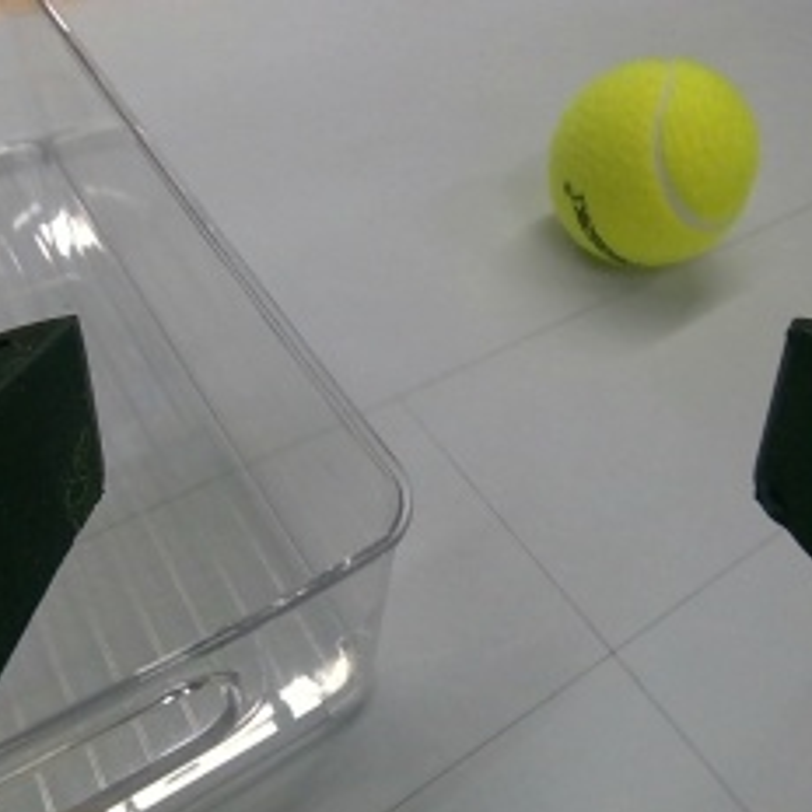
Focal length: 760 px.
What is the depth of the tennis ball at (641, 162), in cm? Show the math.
Actual size ≈ 6.3 cm
Endpoints: (551, 162), (757, 162)
Size in pixels = 757 - 551 = 206 px
Distance = focal length × actual size / size in pixels = 760 × 6.3 / 206 = 23.2 cm
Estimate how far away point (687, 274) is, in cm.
27.2
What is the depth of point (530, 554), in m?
0.196
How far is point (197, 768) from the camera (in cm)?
15.7
